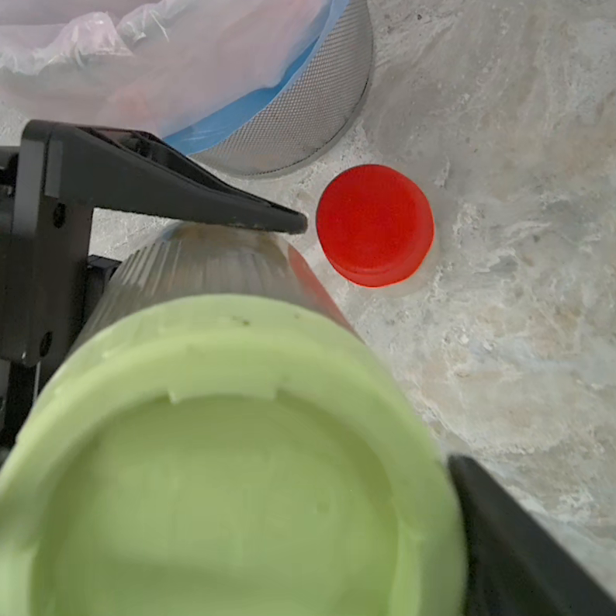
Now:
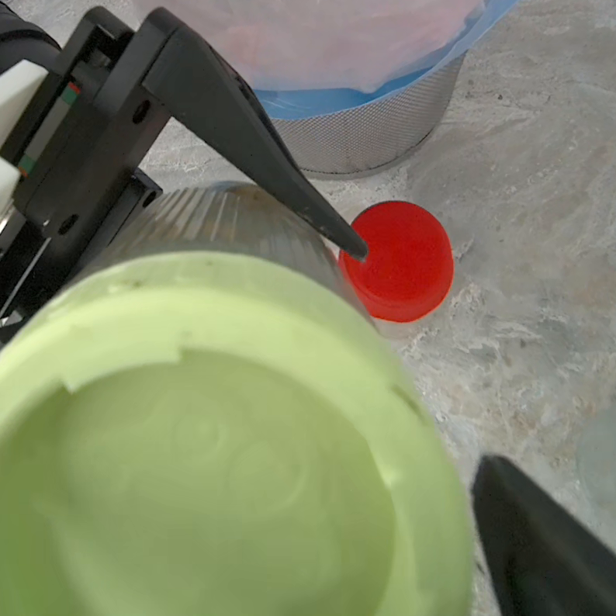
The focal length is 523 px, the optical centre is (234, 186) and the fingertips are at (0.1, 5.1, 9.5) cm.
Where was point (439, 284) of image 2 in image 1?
[421, 225]
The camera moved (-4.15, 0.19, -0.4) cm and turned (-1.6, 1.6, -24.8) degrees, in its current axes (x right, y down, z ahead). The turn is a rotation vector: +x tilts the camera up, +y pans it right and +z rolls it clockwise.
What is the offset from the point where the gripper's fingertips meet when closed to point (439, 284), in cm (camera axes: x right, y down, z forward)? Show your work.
Match in image 1: (421, 225)
Lens distortion: small
Without the rotation = (421, 225) rotated by (1.6, -1.6, 24.8) degrees = (375, 281)
Shift in x = 375 - 439 = -64 px
Pixels from centre = 375 - 234 = 141 px
Depth = (focal length * move right - pixels from centre * move ahead) / shift = (523 * (-4.15) - 141 * (-0.4)) / (-64) = (-2170.45 - (-56.4)) / (-64) = -2114.05 / (-64) = 33.0 cm
Right of the camera: about 13.0 cm
Down from the camera: about 5.8 cm
Offset = (right, down, depth) - fingertips = (13.0, 5.8, 33.0) - (0.1, 5.1, 9.5) = (12.9, 0.7, 23.5) cm
Between the fingers? no
